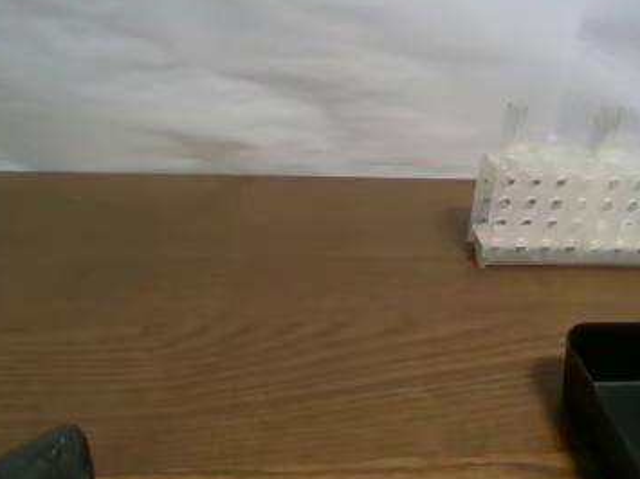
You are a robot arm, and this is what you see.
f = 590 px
> Do I correct left or right to get aligned with the white perforated rack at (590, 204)?
The white perforated rack? right.
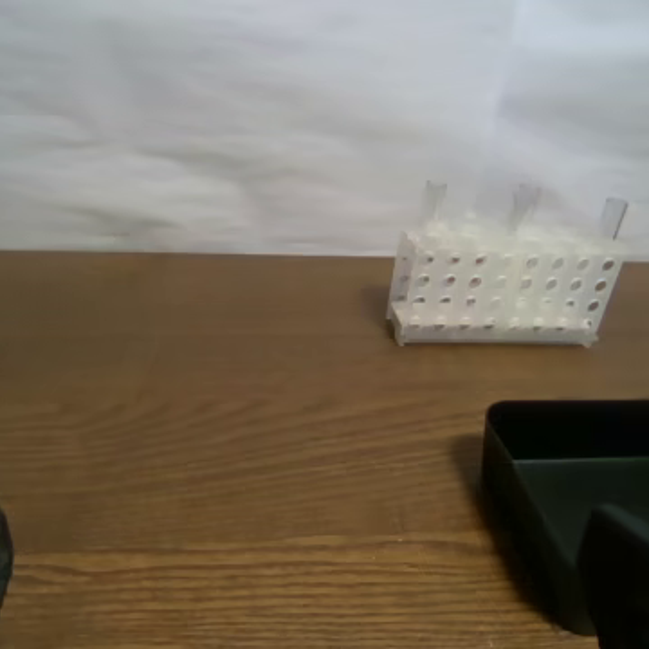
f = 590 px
> Do I correct left or right to get aligned with the white perforated rack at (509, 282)?
The white perforated rack? right.
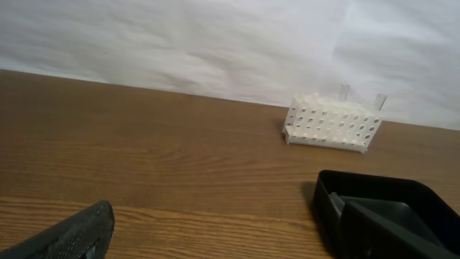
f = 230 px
> Do I correct left or right to get aligned with the white perforated rack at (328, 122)?
The white perforated rack? right.
